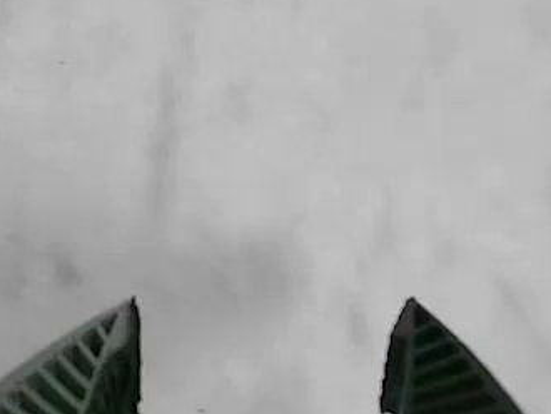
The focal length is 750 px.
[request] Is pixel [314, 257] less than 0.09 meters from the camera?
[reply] No.
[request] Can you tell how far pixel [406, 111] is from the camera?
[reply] Roughly 0.152 meters.
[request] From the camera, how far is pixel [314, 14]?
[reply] Roughly 0.153 meters.
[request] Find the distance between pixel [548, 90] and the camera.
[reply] Roughly 0.151 meters.
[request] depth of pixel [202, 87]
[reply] Roughly 0.153 meters.
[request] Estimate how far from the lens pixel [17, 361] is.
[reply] Roughly 0.154 meters.
